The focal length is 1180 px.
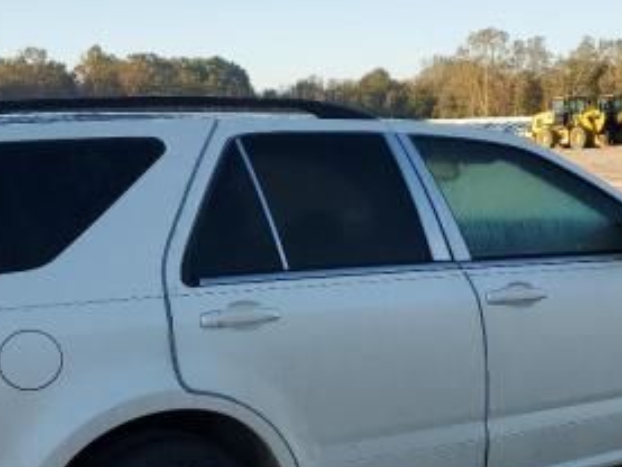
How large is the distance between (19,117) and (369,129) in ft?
4.15

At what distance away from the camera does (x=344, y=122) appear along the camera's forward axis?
14.0 ft

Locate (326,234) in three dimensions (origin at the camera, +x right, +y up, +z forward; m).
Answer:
(0.05, -0.01, 4.02)

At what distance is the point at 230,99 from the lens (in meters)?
4.22

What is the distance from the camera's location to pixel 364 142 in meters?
4.27

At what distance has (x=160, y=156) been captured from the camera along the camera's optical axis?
12.4 feet

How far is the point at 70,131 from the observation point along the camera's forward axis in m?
3.68

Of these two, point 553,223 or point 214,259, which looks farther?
point 553,223

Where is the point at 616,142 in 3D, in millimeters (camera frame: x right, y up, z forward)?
(12965, 3801, 51463)

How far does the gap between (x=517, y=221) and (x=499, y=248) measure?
18cm

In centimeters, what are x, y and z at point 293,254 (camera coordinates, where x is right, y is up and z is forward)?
(-6, -7, 391)

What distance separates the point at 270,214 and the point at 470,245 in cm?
83

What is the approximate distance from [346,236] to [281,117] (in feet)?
1.56

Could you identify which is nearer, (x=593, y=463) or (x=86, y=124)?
(x=86, y=124)

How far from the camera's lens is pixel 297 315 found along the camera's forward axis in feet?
12.4

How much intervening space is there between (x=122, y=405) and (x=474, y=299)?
4.64 feet

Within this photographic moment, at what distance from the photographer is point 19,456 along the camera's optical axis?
10.6 ft

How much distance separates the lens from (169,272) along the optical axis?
11.8 ft

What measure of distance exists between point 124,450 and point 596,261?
2.13 metres

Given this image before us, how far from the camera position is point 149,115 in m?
3.93
